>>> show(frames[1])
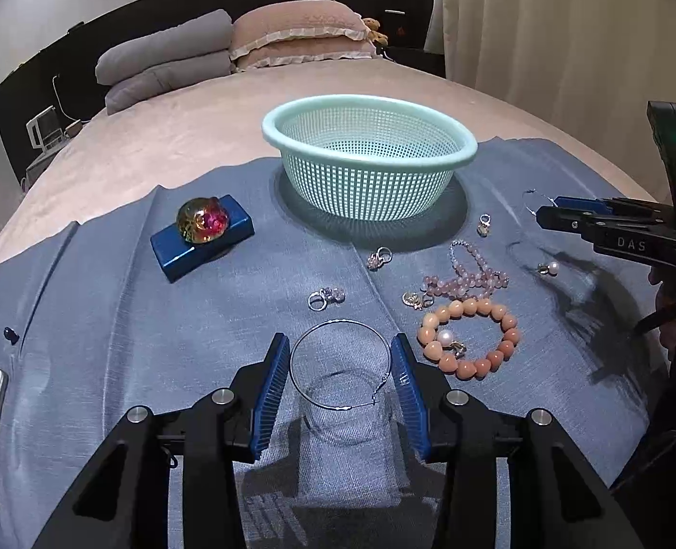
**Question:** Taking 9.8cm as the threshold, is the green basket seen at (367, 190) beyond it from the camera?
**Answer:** yes

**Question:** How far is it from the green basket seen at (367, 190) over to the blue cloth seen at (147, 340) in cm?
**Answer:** 19.9

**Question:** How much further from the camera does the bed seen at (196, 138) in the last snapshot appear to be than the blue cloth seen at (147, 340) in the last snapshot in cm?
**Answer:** 24.9

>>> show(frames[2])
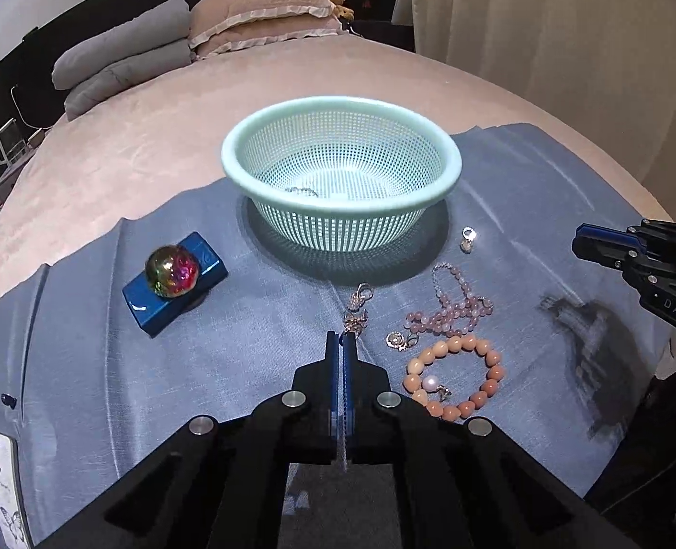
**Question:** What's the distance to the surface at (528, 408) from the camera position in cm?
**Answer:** 16.8

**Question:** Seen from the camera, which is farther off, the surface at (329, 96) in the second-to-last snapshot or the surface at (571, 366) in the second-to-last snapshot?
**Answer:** surface at (329, 96) in the second-to-last snapshot

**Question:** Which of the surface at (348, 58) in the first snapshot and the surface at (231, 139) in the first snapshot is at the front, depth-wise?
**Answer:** surface at (231, 139) in the first snapshot

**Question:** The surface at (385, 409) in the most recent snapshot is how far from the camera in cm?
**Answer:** 7.5

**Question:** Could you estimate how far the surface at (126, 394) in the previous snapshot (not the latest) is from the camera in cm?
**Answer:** 14.7

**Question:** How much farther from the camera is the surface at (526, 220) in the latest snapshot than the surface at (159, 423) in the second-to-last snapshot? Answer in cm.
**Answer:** 21.8

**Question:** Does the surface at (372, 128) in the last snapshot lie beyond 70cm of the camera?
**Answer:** no

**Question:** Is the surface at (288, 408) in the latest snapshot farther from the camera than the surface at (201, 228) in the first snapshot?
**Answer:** no

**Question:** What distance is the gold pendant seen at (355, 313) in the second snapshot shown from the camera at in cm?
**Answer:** 22.0

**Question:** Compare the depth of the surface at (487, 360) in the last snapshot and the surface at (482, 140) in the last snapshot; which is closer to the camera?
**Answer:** surface at (487, 360) in the last snapshot

